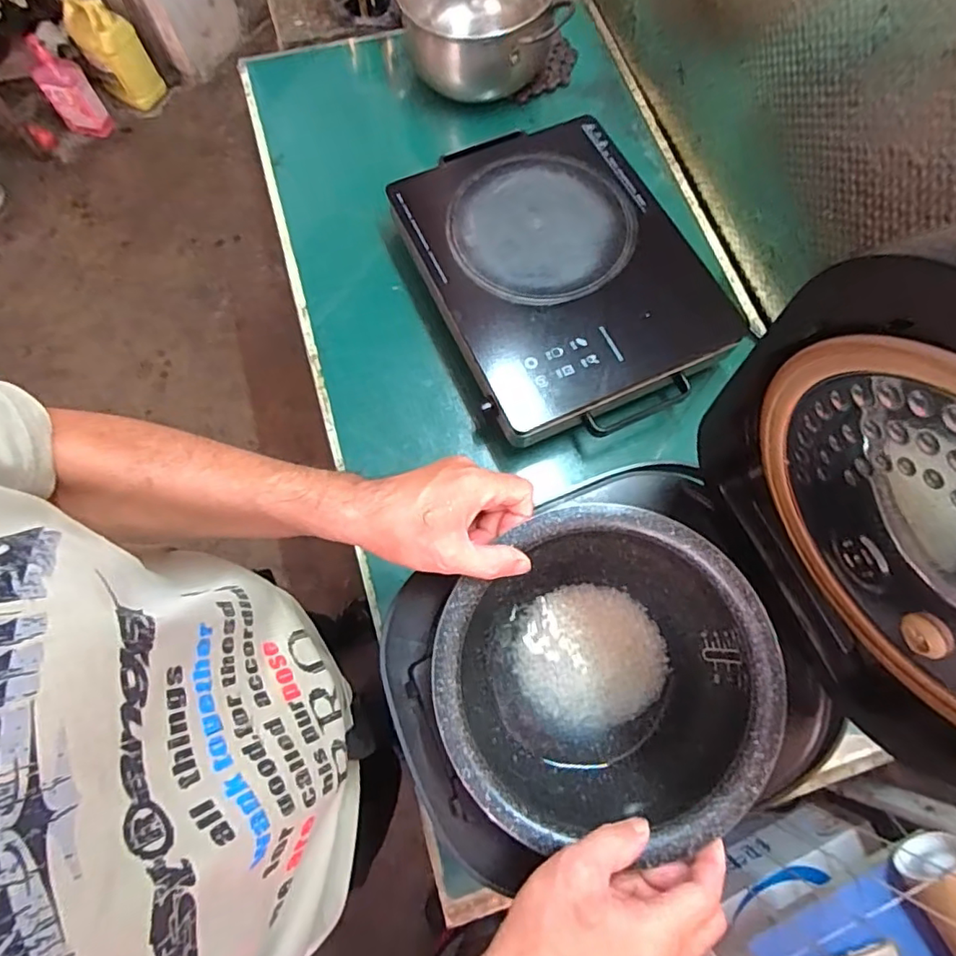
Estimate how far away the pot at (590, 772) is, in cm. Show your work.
Edges: (640, 508), (640, 866)
Actual span ≈ 27.9 cm
Span in the image = 866 - 508 = 358 px
Focal length ≈ 570 px
Depth = focal length · actual span / span in the image = 570 · 27.9 / 358 = 44.4 cm
